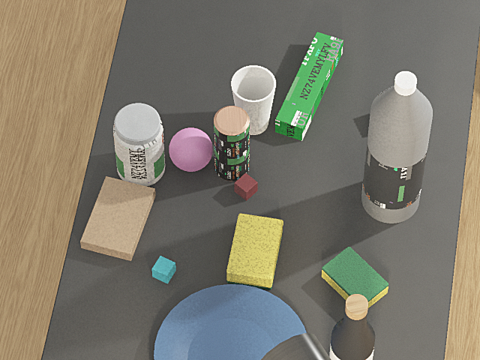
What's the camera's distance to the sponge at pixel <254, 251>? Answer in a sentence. The sponge at pixel <254, 251> appears at a camera distance of 2.72 metres.
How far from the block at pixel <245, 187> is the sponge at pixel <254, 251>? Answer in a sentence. From the sponge at pixel <254, 251> to the block at pixel <245, 187> it is 0.12 metres.
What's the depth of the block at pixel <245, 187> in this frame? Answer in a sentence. The depth of the block at pixel <245, 187> is 2.79 metres.
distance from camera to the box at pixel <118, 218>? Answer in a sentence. The distance between the lens and the box at pixel <118, 218> is 2.77 metres.
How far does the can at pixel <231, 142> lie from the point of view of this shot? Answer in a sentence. The can at pixel <231, 142> sits 2.73 metres from the camera.
